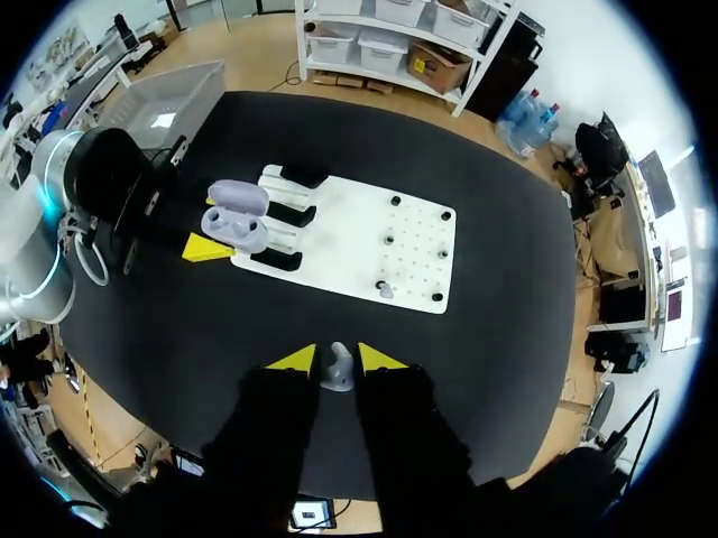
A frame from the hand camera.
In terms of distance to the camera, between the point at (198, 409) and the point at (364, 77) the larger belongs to the point at (364, 77).
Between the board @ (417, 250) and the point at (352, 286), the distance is 4.0 inches.
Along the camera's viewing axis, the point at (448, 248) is 12.4 inches out.
